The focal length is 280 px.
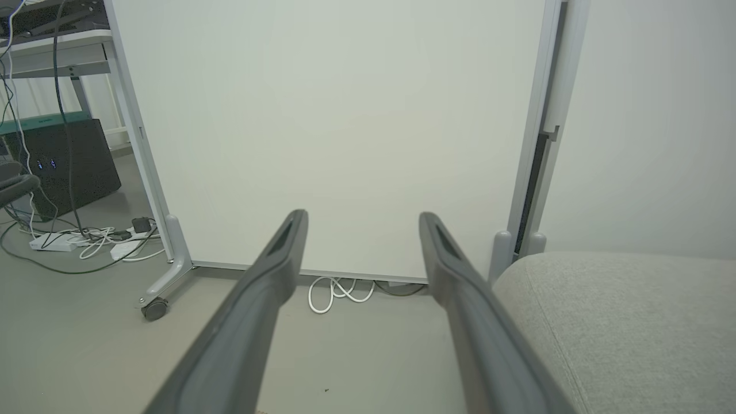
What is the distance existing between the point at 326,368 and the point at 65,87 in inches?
89.51

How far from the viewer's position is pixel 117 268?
102.1 cm

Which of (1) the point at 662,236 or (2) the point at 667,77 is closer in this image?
(2) the point at 667,77

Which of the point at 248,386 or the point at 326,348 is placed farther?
the point at 326,348

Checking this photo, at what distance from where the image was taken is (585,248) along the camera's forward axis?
2.280 ft

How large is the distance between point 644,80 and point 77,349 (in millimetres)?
1458

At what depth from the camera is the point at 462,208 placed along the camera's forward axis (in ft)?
2.309

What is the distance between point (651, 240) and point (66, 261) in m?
1.938

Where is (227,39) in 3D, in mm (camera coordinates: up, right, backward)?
(378, -311, -628)

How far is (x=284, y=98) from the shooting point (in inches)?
26.03

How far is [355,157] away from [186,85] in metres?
0.458

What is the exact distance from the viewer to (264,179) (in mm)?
757

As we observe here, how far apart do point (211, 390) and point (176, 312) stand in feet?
3.179

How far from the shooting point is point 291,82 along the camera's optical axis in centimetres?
64.4

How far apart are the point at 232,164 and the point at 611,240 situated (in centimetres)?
98.9

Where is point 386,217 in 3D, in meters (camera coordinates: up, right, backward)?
(-0.030, 0.056, -0.746)

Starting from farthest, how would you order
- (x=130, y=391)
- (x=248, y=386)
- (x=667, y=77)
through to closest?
1. (x=130, y=391)
2. (x=667, y=77)
3. (x=248, y=386)

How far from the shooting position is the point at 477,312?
67mm

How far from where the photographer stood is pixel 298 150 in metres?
0.710

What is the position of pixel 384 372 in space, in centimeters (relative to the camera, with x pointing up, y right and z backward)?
(-37.8, 4.4, -63.1)

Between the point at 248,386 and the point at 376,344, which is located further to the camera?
the point at 376,344

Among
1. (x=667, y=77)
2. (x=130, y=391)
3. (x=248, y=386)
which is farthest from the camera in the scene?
(x=130, y=391)

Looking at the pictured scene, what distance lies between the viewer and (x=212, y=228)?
2.809ft
